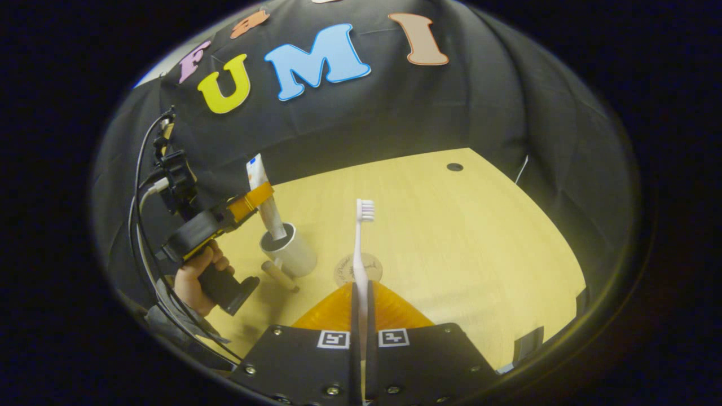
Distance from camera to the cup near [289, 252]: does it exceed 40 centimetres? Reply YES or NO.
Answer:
NO.
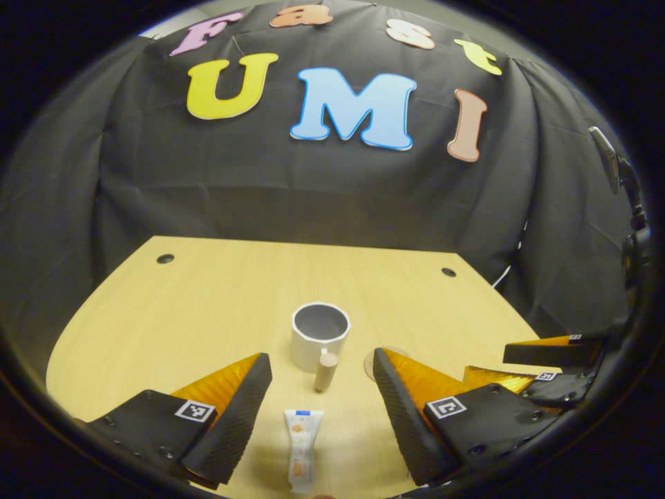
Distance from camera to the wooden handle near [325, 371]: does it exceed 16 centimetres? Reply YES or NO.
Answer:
YES.
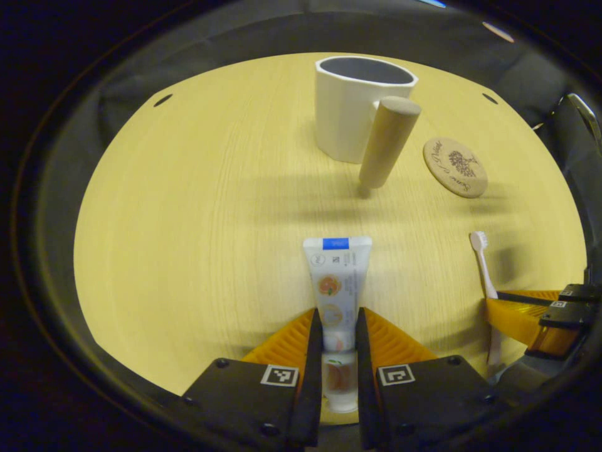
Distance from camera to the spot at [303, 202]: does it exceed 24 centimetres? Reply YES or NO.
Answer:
NO.
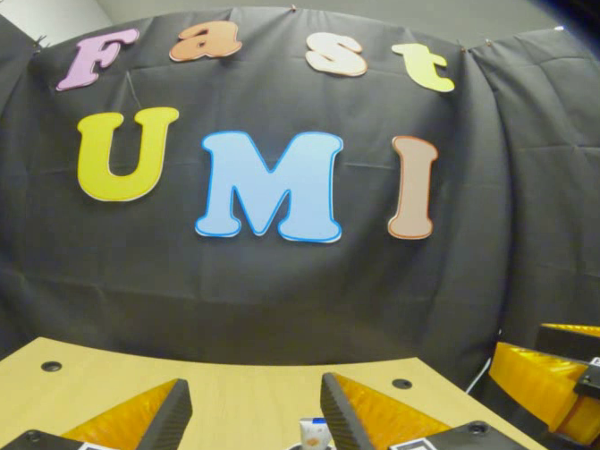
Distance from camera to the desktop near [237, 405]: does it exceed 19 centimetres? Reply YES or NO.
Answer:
YES.
